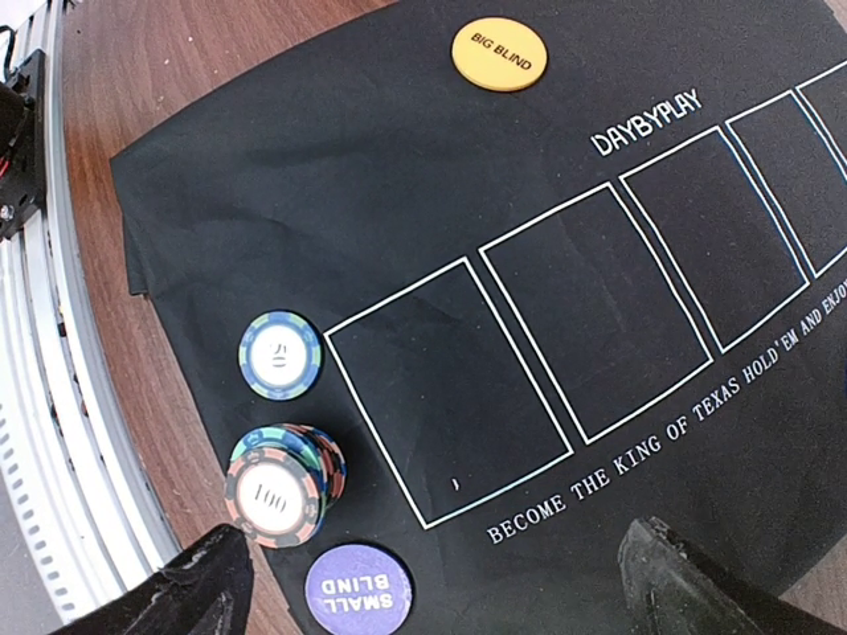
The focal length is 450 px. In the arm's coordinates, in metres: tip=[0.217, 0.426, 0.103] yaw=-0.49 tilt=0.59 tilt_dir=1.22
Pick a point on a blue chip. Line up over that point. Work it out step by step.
Blue chip: at (281, 353)
Where the gripper would land: (454, 483)
Gap right in the picture ≈ -0.076 m
Gap up in the picture ≈ 0.055 m
Picture right, in the arm's axes = (cos(yaw), sin(yaw)) = (cos(-0.49), sin(-0.49)) = (0.882, -0.471)
Picture up, in the arm's axes = (-sin(yaw), cos(yaw)) = (0.471, 0.882)
Move = gap right · picture right + gap up · picture up = -0.076 · (0.882, -0.471) + 0.055 · (0.471, 0.882) = (-0.041, 0.084) m
Goal = tip + move = (0.217, 0.426) + (-0.041, 0.084) = (0.176, 0.510) m
Length of the move = √((-0.041)² + 0.084²) = 0.093 m
Lined up already (within 0.02 m)? 0.093 ≥ 0.02, so no
